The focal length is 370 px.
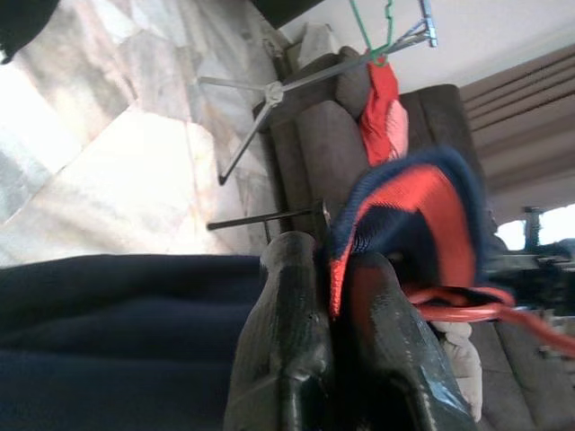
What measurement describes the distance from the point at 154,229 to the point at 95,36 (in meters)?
0.555

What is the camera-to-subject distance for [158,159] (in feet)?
3.477

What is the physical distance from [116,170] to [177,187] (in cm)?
21.2

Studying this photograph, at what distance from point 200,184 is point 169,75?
0.386m

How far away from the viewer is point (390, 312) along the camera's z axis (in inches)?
2.50

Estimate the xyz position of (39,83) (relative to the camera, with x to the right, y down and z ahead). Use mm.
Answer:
(-561, -291, 806)

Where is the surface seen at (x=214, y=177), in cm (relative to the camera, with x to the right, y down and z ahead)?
(-27.0, -13.1, 128.9)

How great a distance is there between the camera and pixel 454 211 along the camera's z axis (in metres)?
0.111

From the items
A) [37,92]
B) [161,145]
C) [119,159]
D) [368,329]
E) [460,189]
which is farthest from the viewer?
[161,145]

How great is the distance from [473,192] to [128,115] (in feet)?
3.482

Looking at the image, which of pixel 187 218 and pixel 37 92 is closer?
pixel 37 92

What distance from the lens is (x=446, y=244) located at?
12.2 centimetres

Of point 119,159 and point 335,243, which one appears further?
point 119,159

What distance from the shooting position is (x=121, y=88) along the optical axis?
1.012 m

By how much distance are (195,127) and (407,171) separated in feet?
4.152

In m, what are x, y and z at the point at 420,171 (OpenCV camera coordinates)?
(0.035, -0.011, 0.096)

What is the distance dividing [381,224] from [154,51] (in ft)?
4.317

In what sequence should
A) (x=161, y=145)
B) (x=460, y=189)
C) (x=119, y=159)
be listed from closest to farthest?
(x=460, y=189), (x=119, y=159), (x=161, y=145)

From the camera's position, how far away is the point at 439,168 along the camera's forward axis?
0.326ft

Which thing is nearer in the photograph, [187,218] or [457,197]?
[457,197]

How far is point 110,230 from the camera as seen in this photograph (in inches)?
33.81

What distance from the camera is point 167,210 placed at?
1043 mm

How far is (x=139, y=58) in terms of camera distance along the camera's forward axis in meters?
1.117
